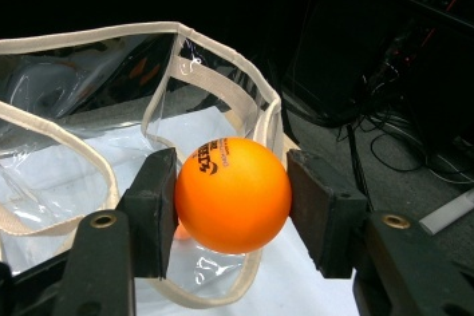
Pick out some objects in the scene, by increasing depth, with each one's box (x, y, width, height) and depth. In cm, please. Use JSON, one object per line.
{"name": "black cable", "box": [347, 125, 27, 87], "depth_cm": 132.0}
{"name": "black cable", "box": [285, 103, 71, 26], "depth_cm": 157.4}

